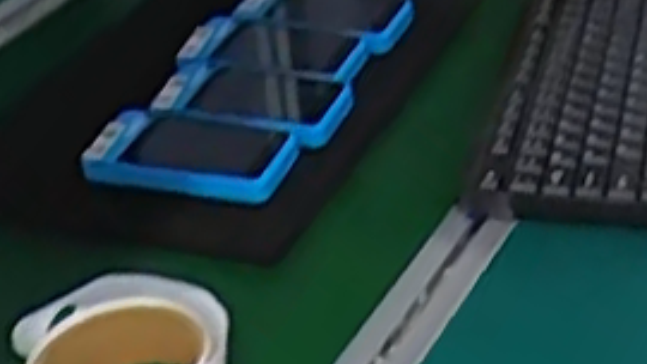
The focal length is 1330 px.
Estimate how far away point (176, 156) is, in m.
0.81
